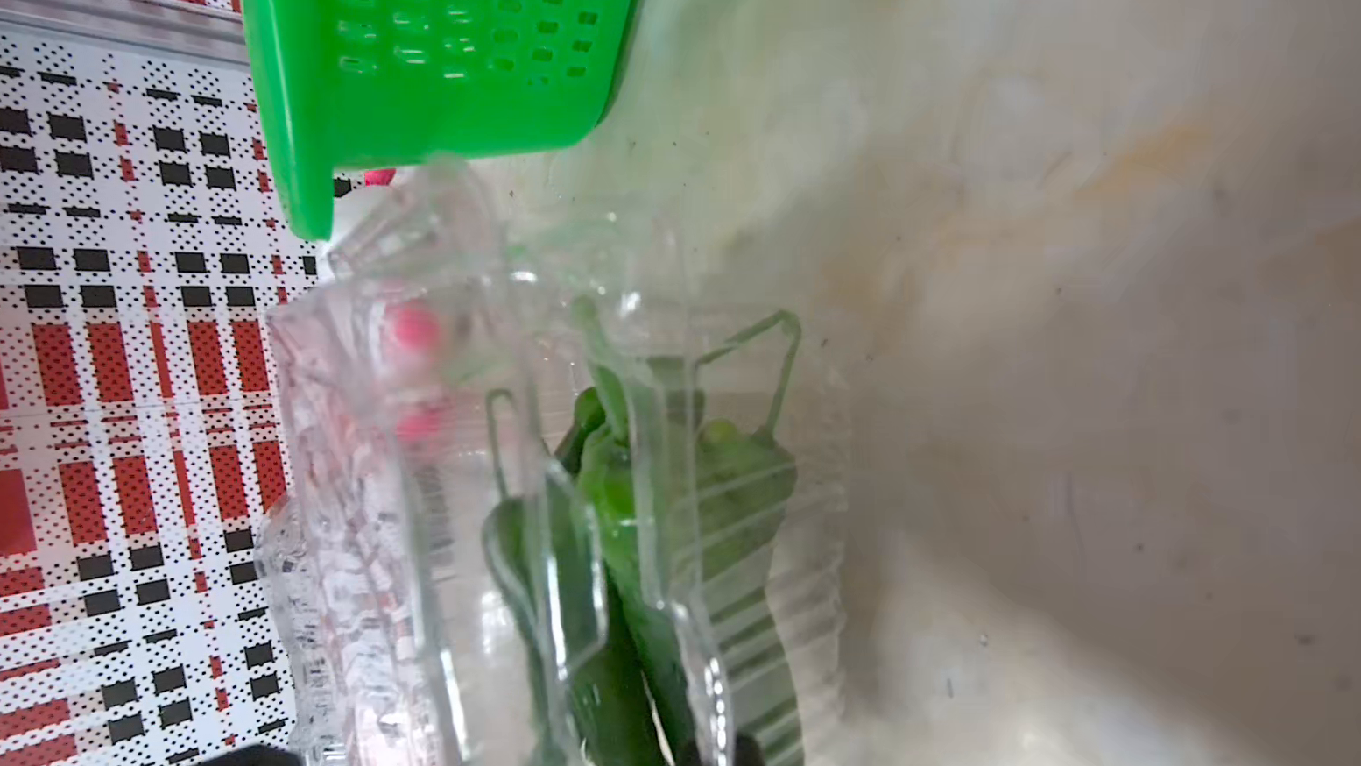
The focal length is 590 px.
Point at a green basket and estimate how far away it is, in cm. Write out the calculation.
Position in the image: (419, 45)
Opposite edges: (255, 88), (612, 88)
Apparent span = 612 - 255 = 357 px
Actual span: about 10.1 cm
Depth = focal length * actual span / apparent span = 590 * 10.1 / 357 = 16.7 cm
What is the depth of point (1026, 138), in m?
0.097
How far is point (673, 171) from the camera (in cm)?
18.1
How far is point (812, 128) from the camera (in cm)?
13.3
